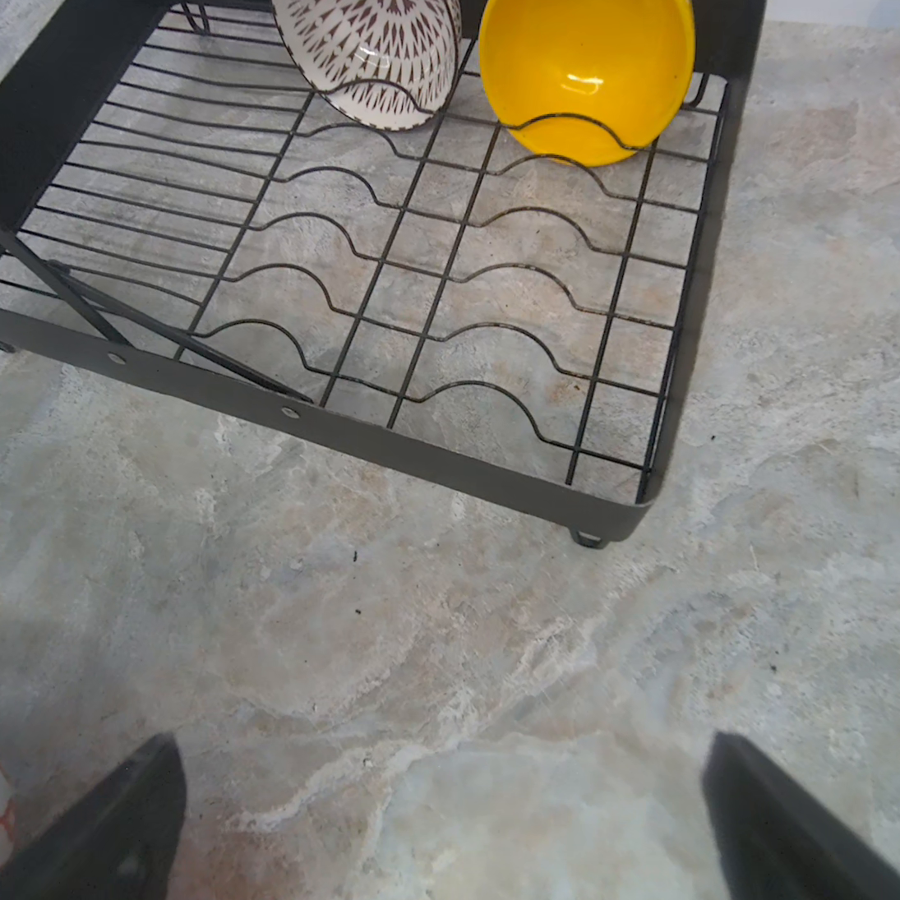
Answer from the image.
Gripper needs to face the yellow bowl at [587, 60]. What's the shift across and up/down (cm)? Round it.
8 cm to the right, 13 cm up
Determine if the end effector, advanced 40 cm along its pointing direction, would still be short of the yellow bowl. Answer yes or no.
No
